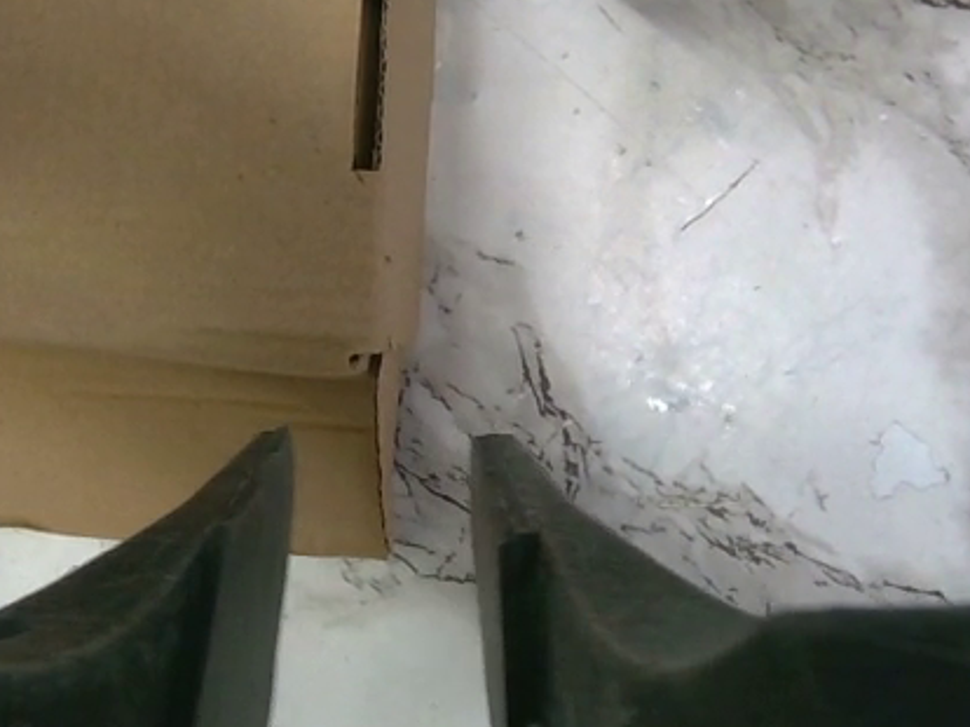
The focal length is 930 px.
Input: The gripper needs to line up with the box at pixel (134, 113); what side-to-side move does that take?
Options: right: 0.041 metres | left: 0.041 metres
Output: left: 0.041 metres
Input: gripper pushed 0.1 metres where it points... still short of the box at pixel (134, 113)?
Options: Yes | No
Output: No
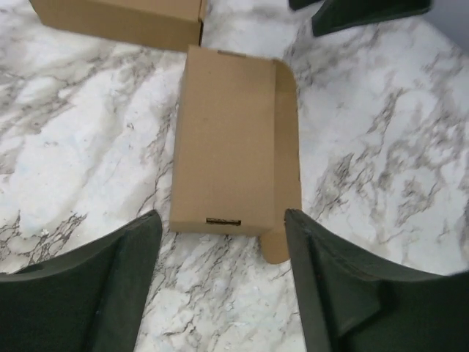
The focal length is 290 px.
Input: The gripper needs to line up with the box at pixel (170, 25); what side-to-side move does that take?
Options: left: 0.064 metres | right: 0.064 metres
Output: left: 0.064 metres
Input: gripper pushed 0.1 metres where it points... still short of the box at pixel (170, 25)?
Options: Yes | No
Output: Yes
